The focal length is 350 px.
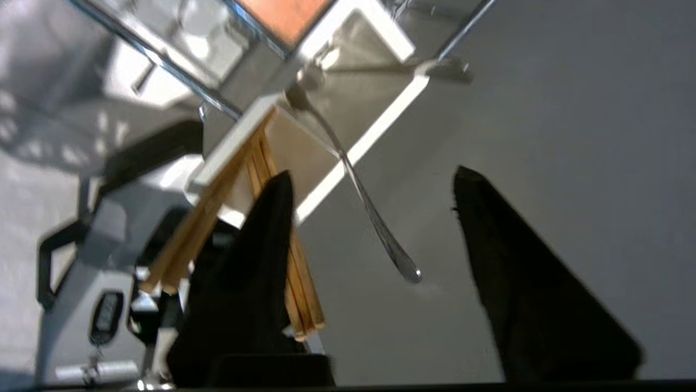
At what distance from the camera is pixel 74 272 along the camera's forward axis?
57.3 centimetres

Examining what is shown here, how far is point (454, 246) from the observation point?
0.744 ft

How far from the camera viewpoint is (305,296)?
23.4cm

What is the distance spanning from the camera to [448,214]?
235 mm

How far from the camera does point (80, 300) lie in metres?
0.584

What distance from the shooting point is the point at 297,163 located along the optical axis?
11.52 inches

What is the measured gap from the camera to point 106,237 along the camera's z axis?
0.548 m
